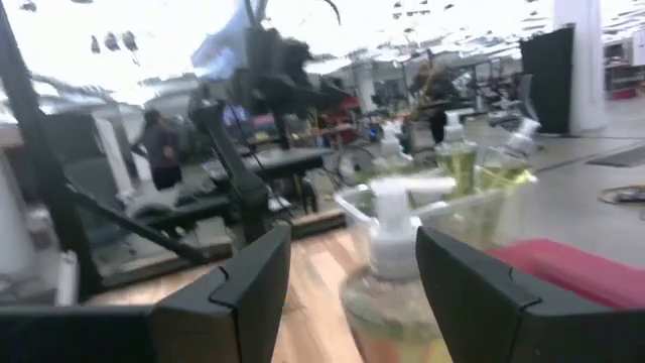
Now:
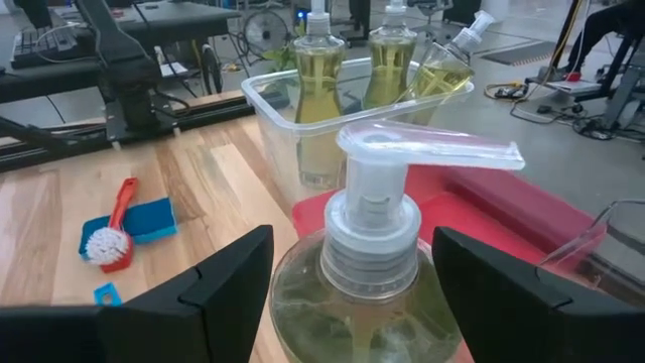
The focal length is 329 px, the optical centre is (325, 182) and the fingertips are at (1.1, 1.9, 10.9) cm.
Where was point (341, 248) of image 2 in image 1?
[377, 247]
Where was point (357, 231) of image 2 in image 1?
[385, 236]
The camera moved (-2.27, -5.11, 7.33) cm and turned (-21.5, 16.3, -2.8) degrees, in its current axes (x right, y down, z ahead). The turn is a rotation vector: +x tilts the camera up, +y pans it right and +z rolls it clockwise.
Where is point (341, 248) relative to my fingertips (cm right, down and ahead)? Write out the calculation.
Match in image 1: (377, 247)
Lens distortion: small
Corrected for the turn = (377, 247) rotated by (21.5, -16.3, 2.8) degrees = (281, 121)
Shift in y = 121 - 248 = -127 px
Pixels from centre = 121 - 182 = -61 px
Depth = (focal length * move down - pixels from centre * move ahead) / shift = (329 * (-5.11) - (-61) * 7.33) / (-127) = (-1681.19 - (-447.13)) / (-127) = -1234.06 / (-127) = 9.7 cm
Right of the camera = (x - centre x) * depth / focal length = (341 - 325) * 9.7 / 329 = 0.5 cm
Down from the camera = (y - centre y) * depth / focal length = (248 - 182) * 9.7 / 329 = 1.9 cm
From the fingertips = (right, down, depth) - fingertips = (0.5, 1.9, 9.7) - (1.1, 1.9, 10.9) = (-0.6, 0.0, -1.2) cm
Between the fingers? yes
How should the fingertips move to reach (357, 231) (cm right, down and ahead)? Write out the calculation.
Match in image 1: (385, 236)
Lens distortion: small
Corrected for the turn = (385, 236) rotated by (21.5, -16.3, 2.8) degrees = (290, 111)
Shift in y = 111 - 231 = -120 px
Pixels from centre = 111 - 182 = -71 px
Depth = (focal length * move down - pixels from centre * move ahead) / shift = (329 * (-5.11) - (-71) * 7.33) / (-120) = (-1681.19 - (-520.43)) / (-120) = -1160.76 / (-120) = 9.7 cm
Right of the camera = (x - centre x) * depth / focal length = (357 - 325) * 9.7 / 329 = 0.9 cm
Down from the camera = (y - centre y) * depth / focal length = (231 - 182) * 9.7 / 329 = 1.4 cm
From the fingertips = (right, down, depth) - fingertips = (0.9, 1.4, 9.7) - (1.1, 1.9, 10.9) = (-0.2, -0.5, -1.2) cm
Between the fingers? yes
